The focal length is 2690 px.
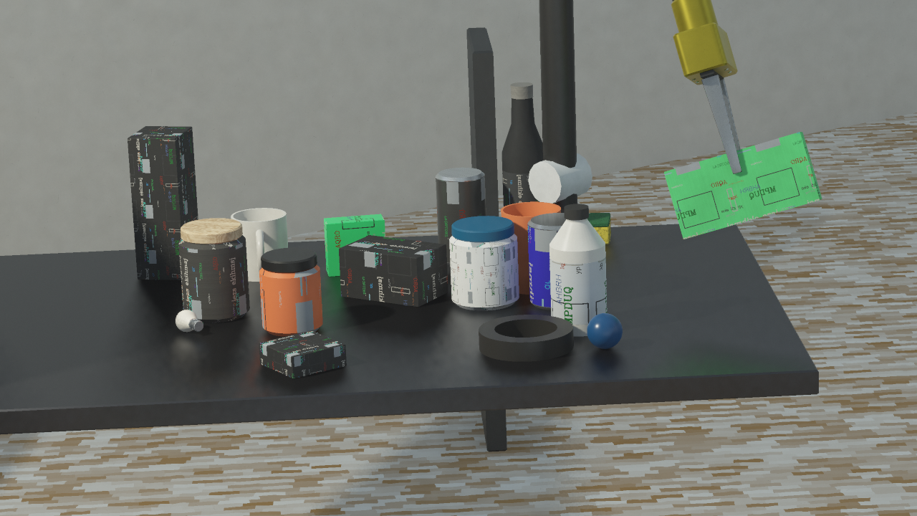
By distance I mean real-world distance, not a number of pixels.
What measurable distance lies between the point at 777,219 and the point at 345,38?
1207mm

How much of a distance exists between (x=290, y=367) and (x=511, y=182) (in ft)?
1.913

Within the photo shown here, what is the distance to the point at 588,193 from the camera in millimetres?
7260

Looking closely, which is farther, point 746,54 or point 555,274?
point 746,54

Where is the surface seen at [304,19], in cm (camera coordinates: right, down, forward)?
(-39.1, -60.6, 683.9)

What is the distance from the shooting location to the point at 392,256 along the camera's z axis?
3428 millimetres

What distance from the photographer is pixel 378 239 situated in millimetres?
3507

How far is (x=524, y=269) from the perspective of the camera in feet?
11.329

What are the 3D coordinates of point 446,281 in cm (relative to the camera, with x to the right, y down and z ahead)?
(-1.5, 3.0, 348.0)

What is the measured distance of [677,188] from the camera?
11.013ft

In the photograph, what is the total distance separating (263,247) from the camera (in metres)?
3.526

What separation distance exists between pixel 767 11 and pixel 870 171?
602 millimetres

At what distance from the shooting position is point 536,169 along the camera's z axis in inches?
139.95

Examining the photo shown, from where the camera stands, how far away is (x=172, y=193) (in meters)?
3.559

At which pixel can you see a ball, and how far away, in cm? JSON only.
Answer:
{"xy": [605, 330], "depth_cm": 320.4}

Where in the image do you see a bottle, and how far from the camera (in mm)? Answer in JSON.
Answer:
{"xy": [577, 270], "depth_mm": 3258}

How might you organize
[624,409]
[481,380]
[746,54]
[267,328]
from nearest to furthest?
[481,380]
[267,328]
[624,409]
[746,54]

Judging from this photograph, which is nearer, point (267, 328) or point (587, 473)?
point (267, 328)

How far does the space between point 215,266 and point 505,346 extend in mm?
412
